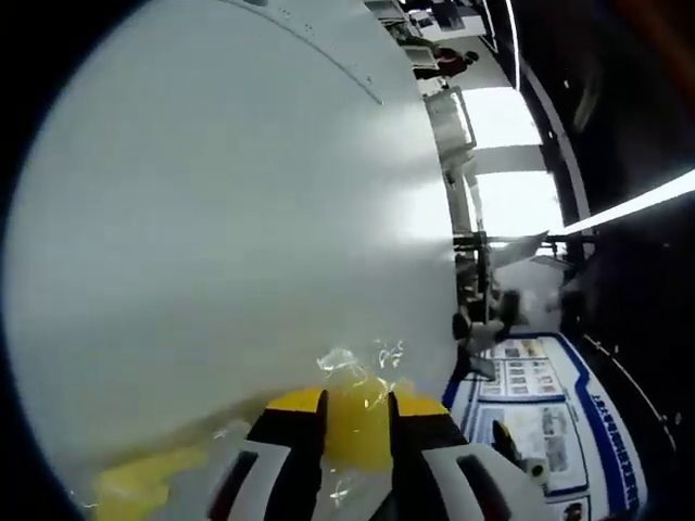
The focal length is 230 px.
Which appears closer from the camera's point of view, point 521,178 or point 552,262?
point 552,262

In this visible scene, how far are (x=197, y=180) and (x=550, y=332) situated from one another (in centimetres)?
471.1

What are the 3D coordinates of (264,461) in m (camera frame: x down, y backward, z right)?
(0.052, -0.048, -0.028)

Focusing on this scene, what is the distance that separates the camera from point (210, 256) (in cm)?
8.5

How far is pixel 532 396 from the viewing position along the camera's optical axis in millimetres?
1667

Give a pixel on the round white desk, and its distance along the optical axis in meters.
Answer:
(217, 217), 0.087 meters

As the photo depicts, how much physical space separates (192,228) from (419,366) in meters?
0.329

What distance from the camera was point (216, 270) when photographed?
8.8cm

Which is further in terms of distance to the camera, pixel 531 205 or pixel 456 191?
pixel 531 205

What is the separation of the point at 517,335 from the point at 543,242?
3.511 meters

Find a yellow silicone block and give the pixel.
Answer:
(356, 421)

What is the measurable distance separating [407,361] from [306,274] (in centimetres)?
20.2

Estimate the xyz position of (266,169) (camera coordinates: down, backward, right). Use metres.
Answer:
(-0.065, -0.110, -0.052)

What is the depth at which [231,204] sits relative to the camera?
9.3 centimetres

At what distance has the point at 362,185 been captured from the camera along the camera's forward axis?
19.8cm

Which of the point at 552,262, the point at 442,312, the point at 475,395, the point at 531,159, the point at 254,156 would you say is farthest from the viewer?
the point at 531,159

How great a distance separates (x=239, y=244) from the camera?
98mm

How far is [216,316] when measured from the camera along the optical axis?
3.44 inches

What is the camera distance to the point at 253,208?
10.5 centimetres
